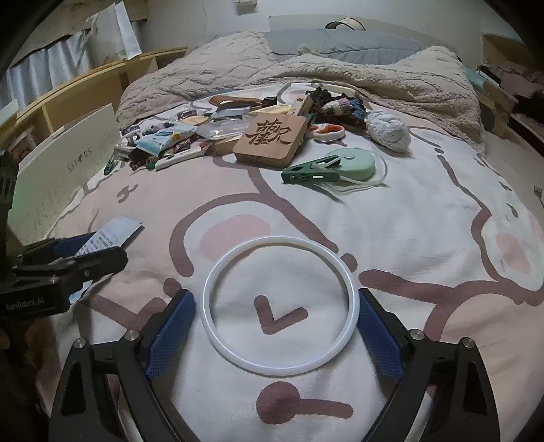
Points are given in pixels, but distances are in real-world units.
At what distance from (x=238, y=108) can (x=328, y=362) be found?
0.38 meters

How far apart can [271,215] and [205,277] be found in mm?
63

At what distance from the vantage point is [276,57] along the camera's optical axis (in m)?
0.62

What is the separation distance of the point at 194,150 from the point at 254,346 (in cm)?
24.7

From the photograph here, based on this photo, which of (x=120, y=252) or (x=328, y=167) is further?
(x=328, y=167)

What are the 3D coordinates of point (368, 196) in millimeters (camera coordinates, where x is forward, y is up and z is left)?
(152, 30, -74)

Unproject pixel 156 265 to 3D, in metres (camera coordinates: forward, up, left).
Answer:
(0.125, -0.021, 0.079)

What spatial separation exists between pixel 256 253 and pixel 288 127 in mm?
155

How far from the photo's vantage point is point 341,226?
134 mm

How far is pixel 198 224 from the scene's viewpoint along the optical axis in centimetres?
15.0

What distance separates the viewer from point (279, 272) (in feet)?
0.38

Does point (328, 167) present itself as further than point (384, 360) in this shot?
Yes

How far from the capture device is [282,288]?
0.11 meters

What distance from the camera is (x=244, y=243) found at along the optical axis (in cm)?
12.9

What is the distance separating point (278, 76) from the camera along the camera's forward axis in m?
0.45

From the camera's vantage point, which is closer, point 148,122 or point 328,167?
point 328,167

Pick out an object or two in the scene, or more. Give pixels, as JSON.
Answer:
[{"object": "white ring", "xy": [279, 240]}]

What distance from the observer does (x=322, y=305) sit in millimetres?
98
